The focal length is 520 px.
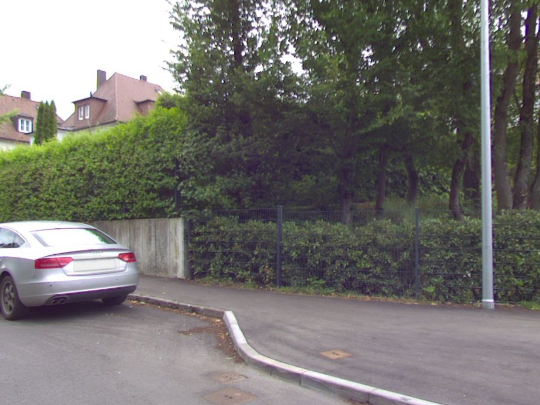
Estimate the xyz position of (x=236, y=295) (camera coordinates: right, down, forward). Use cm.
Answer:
(-60, 160, 918)

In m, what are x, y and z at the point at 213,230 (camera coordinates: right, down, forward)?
(-1.14, 0.56, 10.47)

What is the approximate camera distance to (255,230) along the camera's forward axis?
9.89 metres

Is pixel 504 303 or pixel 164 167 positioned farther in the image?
pixel 164 167

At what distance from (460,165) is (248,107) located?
5577mm

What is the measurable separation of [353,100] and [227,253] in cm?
376

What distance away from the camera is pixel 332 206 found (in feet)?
44.7

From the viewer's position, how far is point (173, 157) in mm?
11131

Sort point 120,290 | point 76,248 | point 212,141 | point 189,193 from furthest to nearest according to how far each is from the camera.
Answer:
point 212,141 → point 189,193 → point 120,290 → point 76,248

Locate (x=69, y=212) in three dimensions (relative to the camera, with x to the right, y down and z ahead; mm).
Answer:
(-5398, 252, 14095)

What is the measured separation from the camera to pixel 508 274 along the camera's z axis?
809 cm

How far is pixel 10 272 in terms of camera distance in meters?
7.28

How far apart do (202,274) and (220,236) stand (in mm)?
859

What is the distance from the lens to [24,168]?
1634 centimetres

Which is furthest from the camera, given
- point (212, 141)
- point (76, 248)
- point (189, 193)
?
point (212, 141)

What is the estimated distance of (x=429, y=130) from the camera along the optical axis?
11.5 m

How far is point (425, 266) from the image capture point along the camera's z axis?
28.2ft

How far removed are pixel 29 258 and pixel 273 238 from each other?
14.3 ft

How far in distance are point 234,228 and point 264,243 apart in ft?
2.70

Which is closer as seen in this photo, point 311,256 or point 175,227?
point 311,256

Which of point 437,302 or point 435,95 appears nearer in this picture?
point 437,302

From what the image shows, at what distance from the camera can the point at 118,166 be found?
499 inches

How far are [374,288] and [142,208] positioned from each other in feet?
18.8
